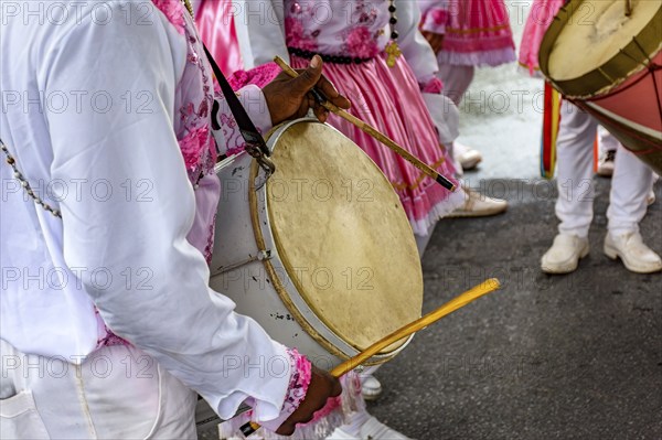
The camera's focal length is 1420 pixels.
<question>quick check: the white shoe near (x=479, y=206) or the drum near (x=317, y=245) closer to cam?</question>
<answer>drum</answer>
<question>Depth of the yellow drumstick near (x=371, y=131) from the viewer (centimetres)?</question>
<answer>232.9</answer>
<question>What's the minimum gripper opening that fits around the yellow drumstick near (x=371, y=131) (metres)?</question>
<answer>0.013</answer>
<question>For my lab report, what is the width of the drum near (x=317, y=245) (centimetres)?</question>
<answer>37.9</answer>
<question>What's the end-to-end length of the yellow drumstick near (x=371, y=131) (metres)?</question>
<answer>0.364</answer>
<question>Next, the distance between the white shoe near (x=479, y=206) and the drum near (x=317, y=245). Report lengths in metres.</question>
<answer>2.300</answer>
